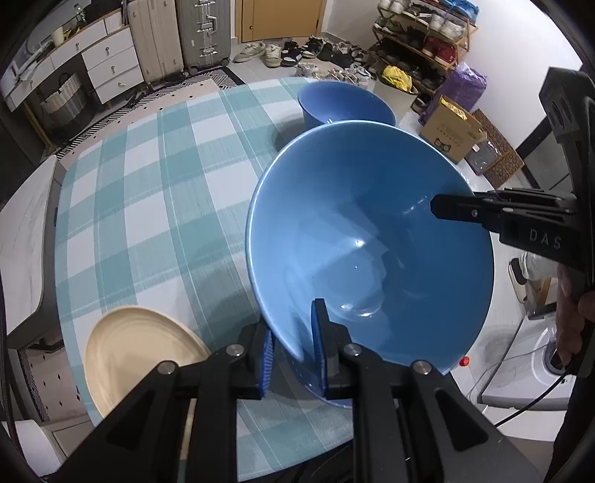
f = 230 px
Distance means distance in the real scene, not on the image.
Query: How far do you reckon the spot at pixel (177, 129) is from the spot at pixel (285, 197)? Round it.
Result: 0.38 meters
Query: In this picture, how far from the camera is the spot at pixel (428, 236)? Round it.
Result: 0.17 meters
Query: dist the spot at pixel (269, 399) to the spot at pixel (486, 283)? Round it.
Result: 0.26 meters
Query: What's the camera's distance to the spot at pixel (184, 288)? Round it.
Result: 0.27 meters
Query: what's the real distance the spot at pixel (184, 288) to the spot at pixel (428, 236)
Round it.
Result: 0.28 meters
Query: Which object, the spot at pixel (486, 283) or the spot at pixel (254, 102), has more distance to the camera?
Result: the spot at pixel (254, 102)
